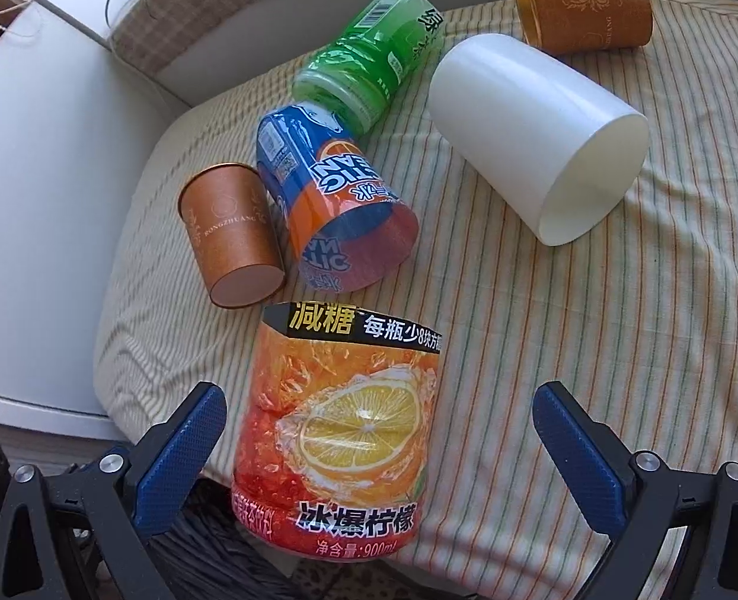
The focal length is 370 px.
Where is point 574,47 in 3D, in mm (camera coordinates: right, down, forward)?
(122, -150, 153)

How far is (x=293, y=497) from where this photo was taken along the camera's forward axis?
111mm

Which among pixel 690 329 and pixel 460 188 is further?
pixel 460 188

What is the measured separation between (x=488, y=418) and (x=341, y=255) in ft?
0.34

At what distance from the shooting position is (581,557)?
0.11 meters

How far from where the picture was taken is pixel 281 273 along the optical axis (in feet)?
0.76

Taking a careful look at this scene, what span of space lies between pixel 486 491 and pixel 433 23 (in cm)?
29.5

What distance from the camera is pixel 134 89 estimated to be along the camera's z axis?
48.0 centimetres

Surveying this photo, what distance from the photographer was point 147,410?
296mm

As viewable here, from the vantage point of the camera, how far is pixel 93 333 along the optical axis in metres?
0.49

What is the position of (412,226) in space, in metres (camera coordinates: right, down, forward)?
(0.022, -0.037, 0.180)

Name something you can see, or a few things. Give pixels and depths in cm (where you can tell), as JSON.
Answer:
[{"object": "white cup", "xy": [542, 134], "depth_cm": 10.9}, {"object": "white cabinet", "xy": [20, 181]}, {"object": "orange-red bottle-label cup", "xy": [340, 436], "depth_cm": 11.6}]

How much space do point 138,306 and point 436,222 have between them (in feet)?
1.12

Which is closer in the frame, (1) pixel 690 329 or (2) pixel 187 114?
(1) pixel 690 329

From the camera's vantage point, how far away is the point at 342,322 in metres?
0.12

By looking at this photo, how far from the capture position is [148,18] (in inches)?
13.89

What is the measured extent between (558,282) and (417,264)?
0.08 meters

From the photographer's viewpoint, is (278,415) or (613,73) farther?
(613,73)
